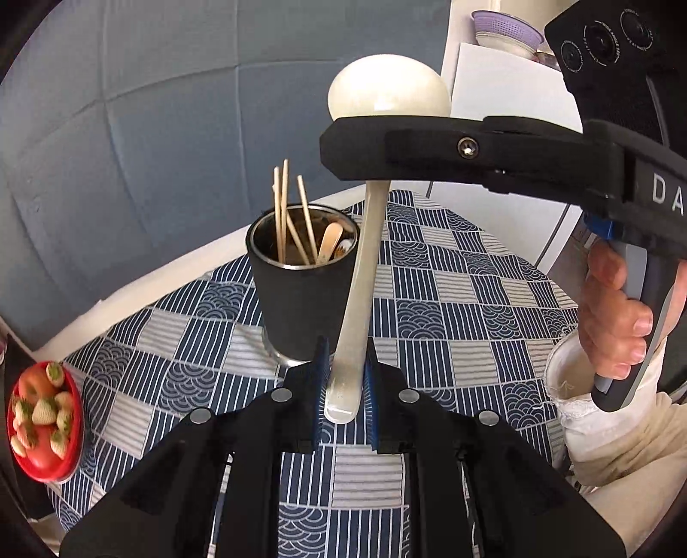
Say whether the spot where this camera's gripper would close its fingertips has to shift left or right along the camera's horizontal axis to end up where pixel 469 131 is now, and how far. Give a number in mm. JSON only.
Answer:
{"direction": "right", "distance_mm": 30}

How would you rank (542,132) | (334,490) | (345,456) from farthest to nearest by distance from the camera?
(345,456)
(334,490)
(542,132)

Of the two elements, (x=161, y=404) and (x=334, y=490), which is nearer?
(x=334, y=490)

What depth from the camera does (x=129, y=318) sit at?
1.037ft

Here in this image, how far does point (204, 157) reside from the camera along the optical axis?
34.2 cm

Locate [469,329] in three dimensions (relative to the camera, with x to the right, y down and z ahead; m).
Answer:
(0.194, 0.076, 0.366)

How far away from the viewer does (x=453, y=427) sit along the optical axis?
0.063 metres

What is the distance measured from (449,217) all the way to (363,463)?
0.550m

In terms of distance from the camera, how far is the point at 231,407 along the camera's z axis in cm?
26.0

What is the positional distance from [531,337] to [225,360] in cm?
47.3

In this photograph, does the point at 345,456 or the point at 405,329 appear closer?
the point at 345,456

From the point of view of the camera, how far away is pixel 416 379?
0.306 m

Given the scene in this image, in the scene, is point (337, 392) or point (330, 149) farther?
point (337, 392)

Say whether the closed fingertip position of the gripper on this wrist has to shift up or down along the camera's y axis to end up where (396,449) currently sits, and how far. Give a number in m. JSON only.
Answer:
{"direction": "down", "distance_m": 0.017}

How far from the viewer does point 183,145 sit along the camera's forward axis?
304mm

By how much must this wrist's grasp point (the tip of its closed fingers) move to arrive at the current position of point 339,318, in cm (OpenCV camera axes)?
(-0.2, 0.6, 14.2)

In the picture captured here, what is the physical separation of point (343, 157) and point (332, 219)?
0.678 feet

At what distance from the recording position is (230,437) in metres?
0.066

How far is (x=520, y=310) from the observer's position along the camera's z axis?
1.305ft

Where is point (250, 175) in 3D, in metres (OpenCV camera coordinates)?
(-0.163, -0.183, 0.423)

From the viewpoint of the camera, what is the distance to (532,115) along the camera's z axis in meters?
0.486

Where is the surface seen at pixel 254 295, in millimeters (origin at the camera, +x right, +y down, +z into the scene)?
(-132, 24, 383)

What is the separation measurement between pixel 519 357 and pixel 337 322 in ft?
0.968

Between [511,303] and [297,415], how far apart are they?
1.523 ft

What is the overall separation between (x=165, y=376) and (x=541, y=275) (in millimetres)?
712

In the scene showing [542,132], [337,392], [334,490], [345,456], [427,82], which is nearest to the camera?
[542,132]

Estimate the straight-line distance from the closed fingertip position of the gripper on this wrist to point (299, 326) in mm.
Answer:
129
